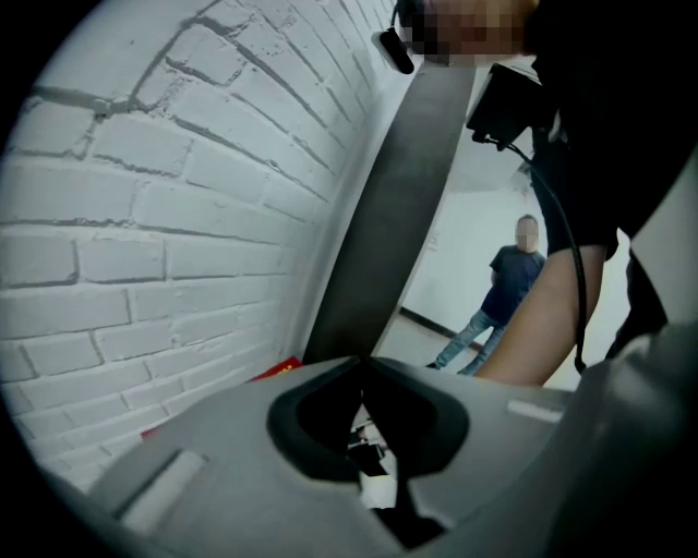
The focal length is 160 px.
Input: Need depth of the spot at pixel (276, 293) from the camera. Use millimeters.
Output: 340 mm.
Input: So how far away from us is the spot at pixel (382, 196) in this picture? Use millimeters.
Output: 395 mm.
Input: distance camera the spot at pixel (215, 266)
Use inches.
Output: 8.1 in.
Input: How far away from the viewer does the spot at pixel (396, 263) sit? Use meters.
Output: 0.395 m.
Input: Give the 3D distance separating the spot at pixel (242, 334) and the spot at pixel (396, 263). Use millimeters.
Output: 381 mm.
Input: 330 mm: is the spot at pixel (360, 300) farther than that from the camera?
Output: Yes.
